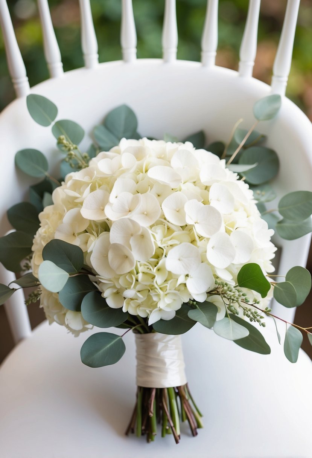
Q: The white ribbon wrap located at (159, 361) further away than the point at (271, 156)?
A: No.
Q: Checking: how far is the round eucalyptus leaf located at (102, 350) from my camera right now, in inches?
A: I'd estimate 26.0 in.
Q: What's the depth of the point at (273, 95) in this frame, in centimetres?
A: Maybe 81.0 cm.
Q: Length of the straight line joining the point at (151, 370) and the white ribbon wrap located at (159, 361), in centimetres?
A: That's roughly 1.4 cm.
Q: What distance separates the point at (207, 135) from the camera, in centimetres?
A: About 87.9 cm.
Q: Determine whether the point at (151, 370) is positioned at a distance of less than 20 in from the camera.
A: No.
